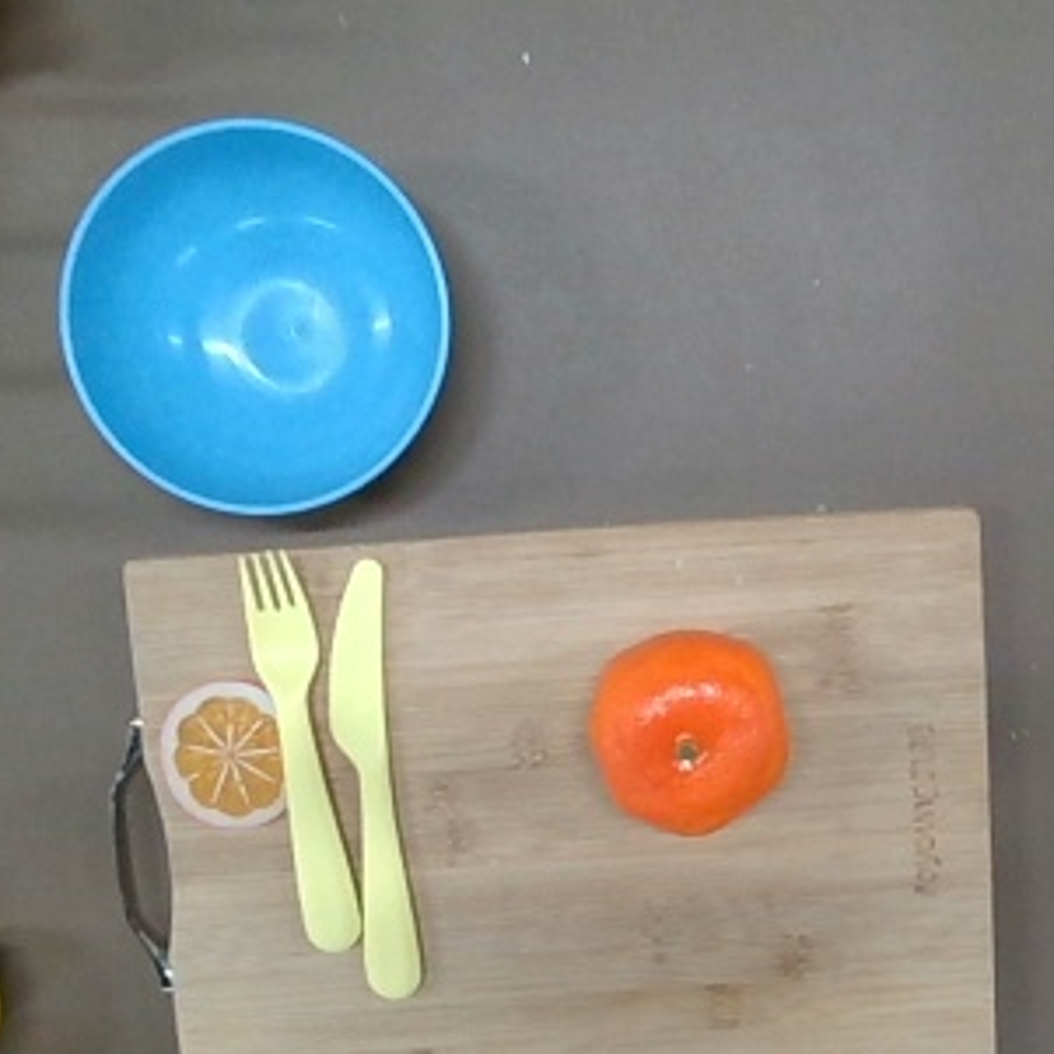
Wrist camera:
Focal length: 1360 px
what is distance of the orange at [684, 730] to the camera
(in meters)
0.473

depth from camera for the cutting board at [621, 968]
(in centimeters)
54.3

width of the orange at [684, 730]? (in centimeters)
6.8

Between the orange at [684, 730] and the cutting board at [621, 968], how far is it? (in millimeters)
125

